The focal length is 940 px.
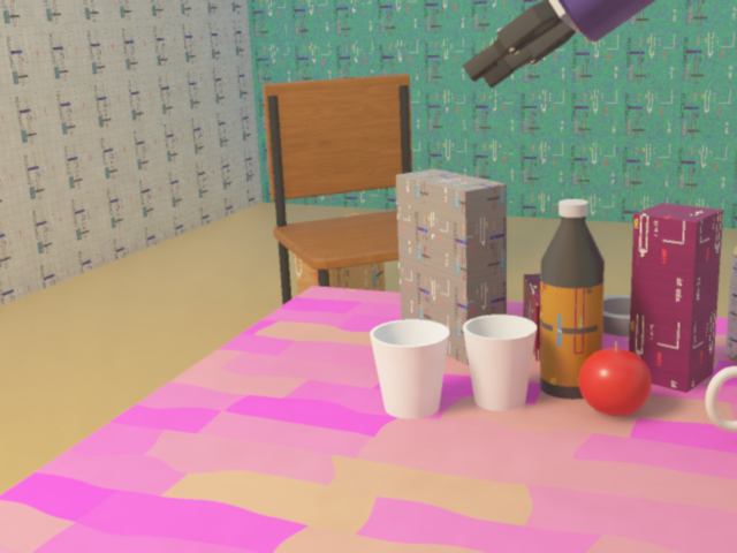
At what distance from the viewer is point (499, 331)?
1034 mm

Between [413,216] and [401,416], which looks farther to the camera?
[413,216]

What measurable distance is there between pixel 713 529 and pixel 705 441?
16.1 cm

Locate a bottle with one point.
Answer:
[570, 302]

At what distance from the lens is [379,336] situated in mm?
1012

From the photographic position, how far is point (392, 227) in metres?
2.538

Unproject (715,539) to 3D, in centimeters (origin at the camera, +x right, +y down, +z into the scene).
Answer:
(27.7, 21.0, 74.7)

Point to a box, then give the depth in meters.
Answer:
(451, 250), 1.107 meters

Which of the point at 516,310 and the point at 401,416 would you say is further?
the point at 516,310

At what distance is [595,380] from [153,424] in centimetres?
46.7

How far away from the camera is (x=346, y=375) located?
1111mm

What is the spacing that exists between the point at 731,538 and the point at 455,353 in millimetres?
449

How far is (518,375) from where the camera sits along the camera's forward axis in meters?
0.982

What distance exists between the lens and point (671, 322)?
39.79 inches

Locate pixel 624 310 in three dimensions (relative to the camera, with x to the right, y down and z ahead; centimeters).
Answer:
(34.9, 4.6, 127.4)

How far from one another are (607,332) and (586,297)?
9.40 inches

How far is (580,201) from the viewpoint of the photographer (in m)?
0.993

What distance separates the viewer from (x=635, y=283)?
1030mm

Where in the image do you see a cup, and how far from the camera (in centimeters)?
(410, 365), 96.0 centimeters
